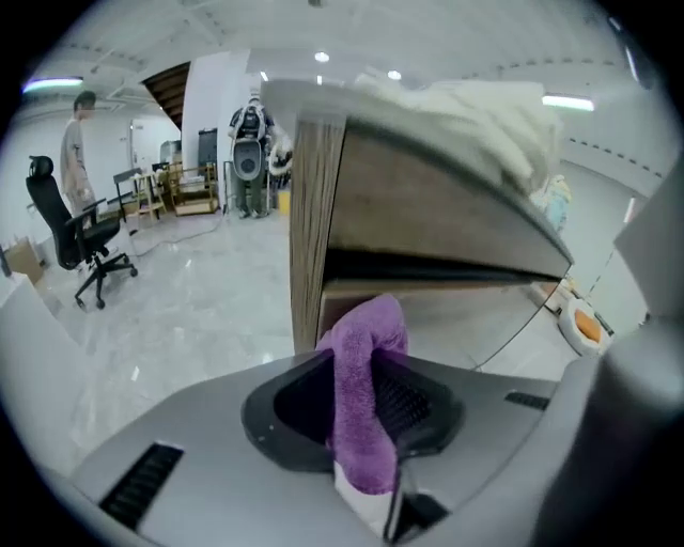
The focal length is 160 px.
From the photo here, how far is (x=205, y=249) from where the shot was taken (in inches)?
47.28

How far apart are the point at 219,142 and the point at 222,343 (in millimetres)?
2643

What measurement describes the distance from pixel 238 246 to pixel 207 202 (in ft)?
4.523

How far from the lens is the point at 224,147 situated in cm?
157.3

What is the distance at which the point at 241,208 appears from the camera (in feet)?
6.064

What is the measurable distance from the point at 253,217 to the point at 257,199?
24.8 cm

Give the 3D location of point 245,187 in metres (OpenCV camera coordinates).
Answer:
(-1.301, -1.120, 1.765)

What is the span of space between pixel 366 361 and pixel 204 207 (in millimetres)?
2898

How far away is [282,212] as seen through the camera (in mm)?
2246

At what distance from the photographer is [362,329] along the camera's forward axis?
0.095m

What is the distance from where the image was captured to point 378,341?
9.8cm

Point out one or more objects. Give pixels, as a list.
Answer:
- office chair (74, 240)

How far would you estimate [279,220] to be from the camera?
197.7 centimetres

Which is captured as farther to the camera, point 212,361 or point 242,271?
point 242,271

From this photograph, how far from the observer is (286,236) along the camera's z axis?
63.63 inches

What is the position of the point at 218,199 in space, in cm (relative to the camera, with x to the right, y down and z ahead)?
(-195.5, -114.6, 199.1)

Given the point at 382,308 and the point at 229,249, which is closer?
the point at 382,308

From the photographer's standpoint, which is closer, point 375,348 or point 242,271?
point 375,348
